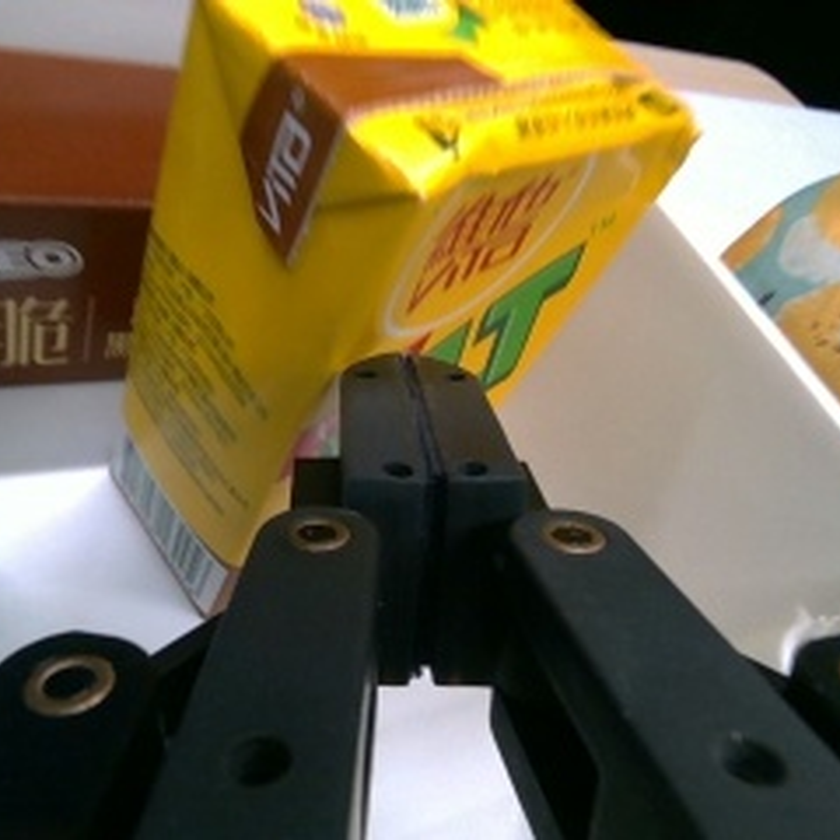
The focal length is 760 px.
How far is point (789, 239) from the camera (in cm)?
19.4
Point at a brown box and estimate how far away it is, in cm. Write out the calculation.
Pixel: (57, 113)
Opposite edges: (34, 382), (62, 58)
Size in the image = sqrt((62 - 34)**2 + (382 - 58)**2) = 325 px
True size ~ 6.9 cm
Depth = focal length * true size / size in the image = 760 * 6.9 / 325 = 16.1 cm
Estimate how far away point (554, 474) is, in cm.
17.9
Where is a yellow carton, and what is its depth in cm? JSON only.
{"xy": [351, 222], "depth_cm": 8.8}
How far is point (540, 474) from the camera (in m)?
0.18
